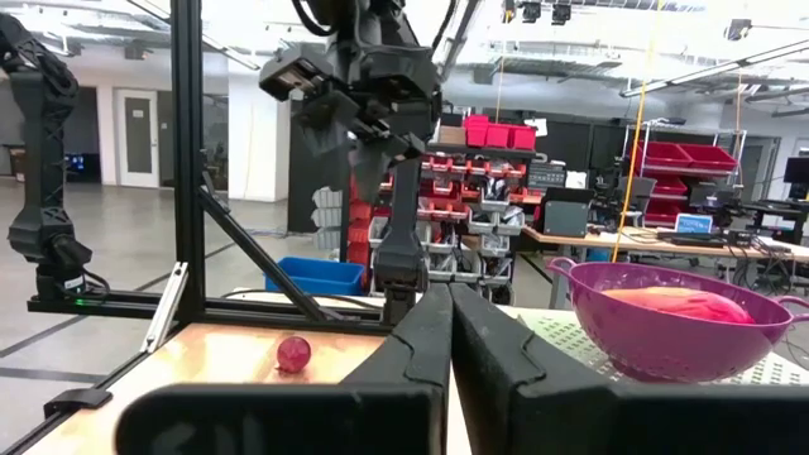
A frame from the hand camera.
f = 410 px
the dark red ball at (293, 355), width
4.6 cm.

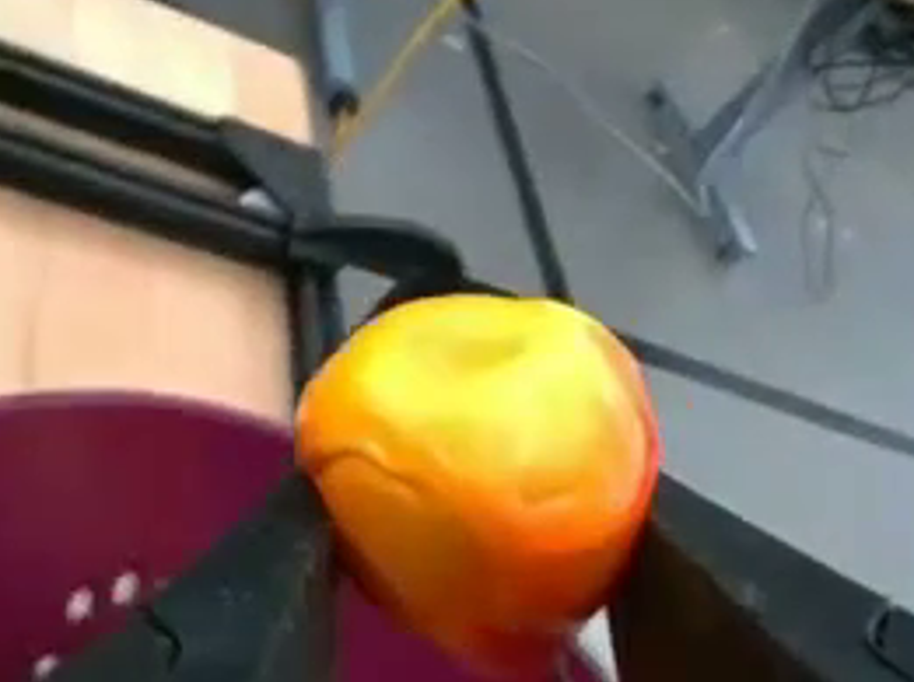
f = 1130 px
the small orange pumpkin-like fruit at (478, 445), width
2.9 cm.

